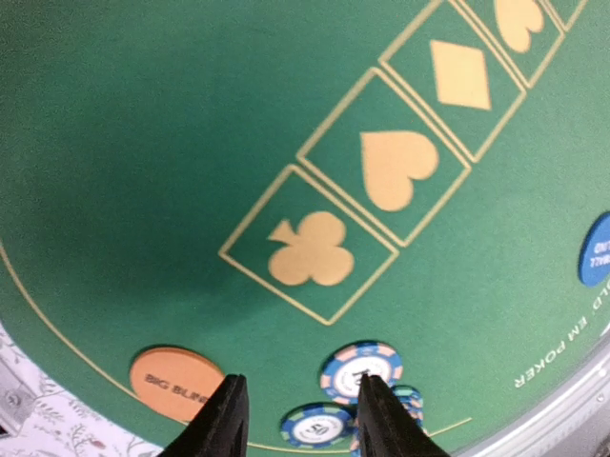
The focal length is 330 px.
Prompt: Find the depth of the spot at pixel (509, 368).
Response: 6.4 inches

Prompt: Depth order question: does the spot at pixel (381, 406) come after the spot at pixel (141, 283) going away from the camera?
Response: No

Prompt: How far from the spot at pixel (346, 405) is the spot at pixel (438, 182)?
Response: 4.7 inches

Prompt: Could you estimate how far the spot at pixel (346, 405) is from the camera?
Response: 5.9 inches

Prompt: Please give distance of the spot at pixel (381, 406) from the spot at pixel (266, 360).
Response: 3.0 inches

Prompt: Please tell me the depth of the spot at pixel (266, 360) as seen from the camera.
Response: 5.4 inches

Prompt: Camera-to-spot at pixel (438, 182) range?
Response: 4.7 inches

